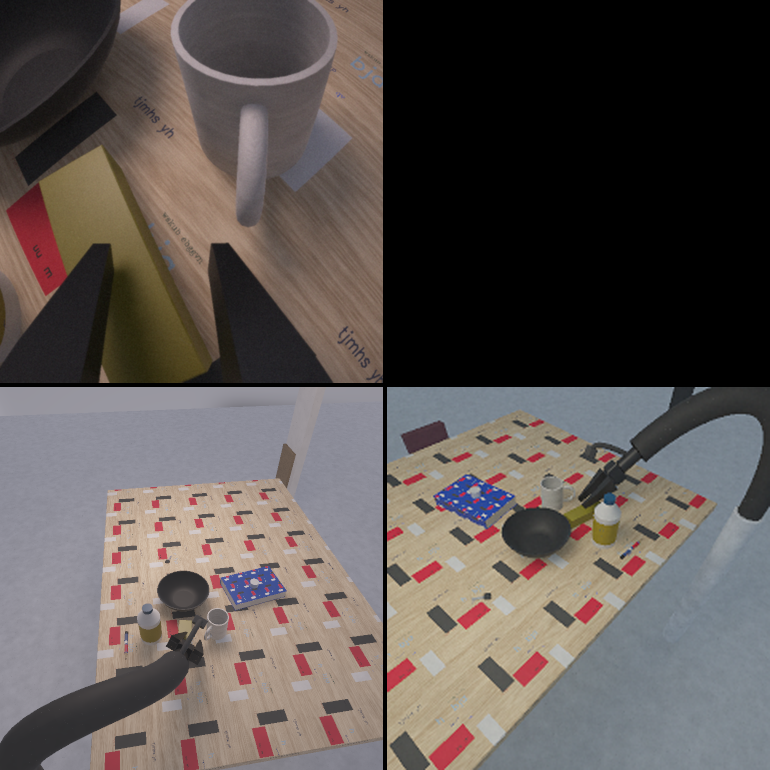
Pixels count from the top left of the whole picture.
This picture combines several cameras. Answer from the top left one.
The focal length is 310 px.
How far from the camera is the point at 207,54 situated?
151mm

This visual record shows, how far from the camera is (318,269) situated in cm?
14.7

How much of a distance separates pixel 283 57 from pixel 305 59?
0.017 m

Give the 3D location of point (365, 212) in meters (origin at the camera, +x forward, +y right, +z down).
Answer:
(0.153, 0.094, 0.011)

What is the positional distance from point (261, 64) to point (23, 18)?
0.217 m

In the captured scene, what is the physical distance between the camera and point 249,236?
15.9 centimetres

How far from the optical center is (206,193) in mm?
170

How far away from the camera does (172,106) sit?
19.5cm

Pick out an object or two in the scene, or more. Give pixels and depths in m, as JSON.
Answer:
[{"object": "mug", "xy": [254, 54], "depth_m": 0.162}, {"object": "block", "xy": [140, 276], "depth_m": 0.128}, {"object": "bowl", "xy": [15, 71], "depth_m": 0.233}]

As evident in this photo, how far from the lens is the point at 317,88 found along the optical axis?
10.7 cm

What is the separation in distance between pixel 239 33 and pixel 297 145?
65mm

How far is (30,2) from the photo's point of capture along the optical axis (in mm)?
220

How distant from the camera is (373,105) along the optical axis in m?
0.175

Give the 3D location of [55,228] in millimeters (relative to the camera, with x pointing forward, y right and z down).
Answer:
(142, -66, 18)
